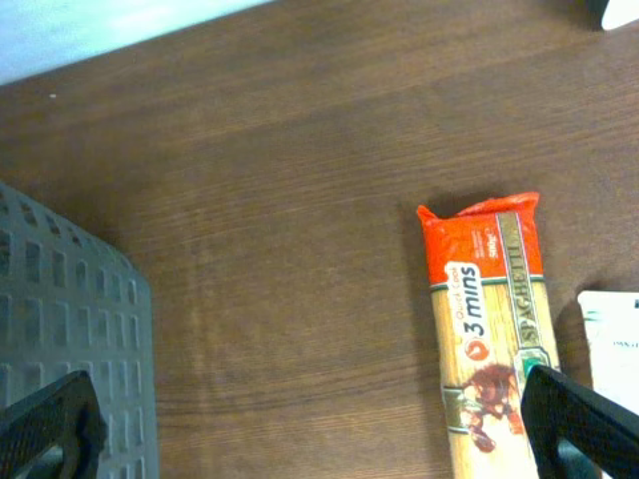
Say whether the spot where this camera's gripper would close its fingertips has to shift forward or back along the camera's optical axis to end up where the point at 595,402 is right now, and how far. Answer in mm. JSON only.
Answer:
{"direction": "back", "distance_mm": 18}

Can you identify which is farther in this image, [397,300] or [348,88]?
[348,88]

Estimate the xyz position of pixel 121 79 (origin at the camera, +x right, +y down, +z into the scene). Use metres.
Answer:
(-0.226, -0.183, 0.487)

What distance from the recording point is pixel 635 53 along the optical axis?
38.5cm

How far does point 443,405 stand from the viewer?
32.7 centimetres

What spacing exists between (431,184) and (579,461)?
1.073 feet

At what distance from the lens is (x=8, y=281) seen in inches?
8.79

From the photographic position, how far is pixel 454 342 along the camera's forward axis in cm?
32.1

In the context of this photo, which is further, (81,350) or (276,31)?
(276,31)

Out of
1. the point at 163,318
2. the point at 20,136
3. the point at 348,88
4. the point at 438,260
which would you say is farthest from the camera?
the point at 20,136

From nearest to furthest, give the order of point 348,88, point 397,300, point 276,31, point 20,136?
1. point 397,300
2. point 348,88
3. point 276,31
4. point 20,136

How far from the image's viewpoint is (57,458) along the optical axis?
0.270 feet

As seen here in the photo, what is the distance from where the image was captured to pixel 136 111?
47.1 centimetres

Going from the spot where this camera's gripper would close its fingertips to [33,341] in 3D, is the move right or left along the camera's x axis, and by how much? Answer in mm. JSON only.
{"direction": "left", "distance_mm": 155}

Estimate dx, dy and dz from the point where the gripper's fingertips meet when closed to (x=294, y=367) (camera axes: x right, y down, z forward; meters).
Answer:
(-0.019, 0.076, 0.275)

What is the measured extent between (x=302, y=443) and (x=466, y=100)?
0.337 metres

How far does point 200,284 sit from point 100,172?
17.7cm

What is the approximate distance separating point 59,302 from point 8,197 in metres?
0.068

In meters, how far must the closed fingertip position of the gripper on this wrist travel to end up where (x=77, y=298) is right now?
0.244

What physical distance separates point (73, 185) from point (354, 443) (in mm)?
387

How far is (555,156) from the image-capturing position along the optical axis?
37.5 cm

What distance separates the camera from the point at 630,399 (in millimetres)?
292

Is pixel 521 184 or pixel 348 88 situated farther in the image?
pixel 348 88

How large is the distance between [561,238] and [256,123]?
30.0 centimetres

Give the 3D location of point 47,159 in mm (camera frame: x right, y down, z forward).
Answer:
(-307, -91, 478)

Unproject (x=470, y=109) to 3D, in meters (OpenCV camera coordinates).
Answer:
(0.139, -0.120, 0.400)

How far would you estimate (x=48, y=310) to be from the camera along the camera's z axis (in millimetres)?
251
